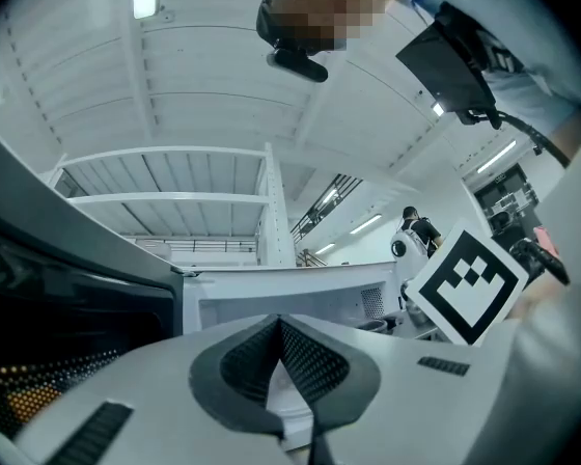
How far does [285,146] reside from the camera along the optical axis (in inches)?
78.50

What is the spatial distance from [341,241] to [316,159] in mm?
3714

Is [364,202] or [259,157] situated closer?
[259,157]

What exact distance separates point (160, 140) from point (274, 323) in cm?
243.0

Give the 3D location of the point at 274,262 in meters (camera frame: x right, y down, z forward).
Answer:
(-0.079, 0.148, 0.771)

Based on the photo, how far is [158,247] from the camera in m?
0.872

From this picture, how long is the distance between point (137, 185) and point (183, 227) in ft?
2.200

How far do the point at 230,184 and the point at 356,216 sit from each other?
3.849 meters

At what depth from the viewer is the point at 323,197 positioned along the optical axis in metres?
5.180

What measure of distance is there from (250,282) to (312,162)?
2292 mm

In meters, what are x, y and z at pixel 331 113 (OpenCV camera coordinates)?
(0.551, -1.540, 1.767)

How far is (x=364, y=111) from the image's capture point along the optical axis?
5.699 ft

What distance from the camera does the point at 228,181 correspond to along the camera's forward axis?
1.279 m

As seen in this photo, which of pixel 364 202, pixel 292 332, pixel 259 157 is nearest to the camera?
pixel 292 332

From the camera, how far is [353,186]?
3.959 meters

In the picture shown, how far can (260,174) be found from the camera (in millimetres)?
1238

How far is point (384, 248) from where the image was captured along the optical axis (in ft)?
12.869

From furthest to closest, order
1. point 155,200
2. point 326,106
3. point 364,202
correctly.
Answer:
point 364,202 > point 326,106 > point 155,200

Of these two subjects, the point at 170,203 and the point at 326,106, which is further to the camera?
the point at 326,106

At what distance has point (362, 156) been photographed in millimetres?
2466

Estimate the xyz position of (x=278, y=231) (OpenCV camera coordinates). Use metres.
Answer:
(-0.064, -0.003, 0.840)

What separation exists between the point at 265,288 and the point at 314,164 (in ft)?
7.603

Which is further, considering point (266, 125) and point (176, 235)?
point (266, 125)
